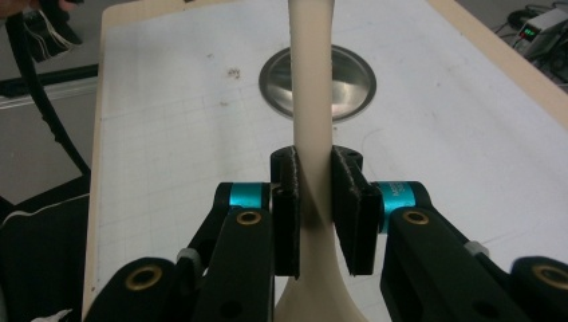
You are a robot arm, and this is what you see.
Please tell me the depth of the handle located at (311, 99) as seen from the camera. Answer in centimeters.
8.9
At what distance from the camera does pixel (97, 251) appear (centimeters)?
25.9
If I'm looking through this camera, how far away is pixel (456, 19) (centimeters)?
47.7
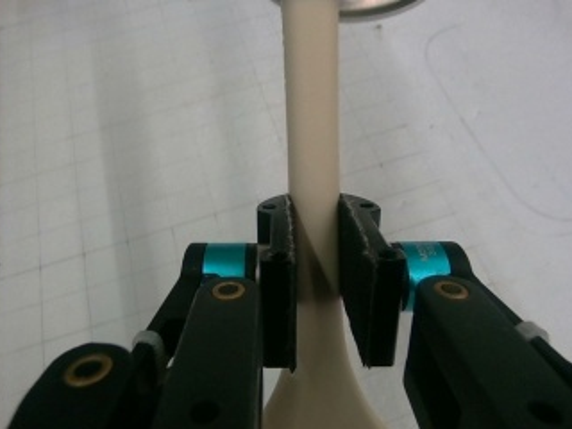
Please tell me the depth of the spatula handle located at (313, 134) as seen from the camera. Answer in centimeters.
9.0
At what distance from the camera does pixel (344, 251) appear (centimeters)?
9.9
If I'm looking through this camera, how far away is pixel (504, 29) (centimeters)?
25.5
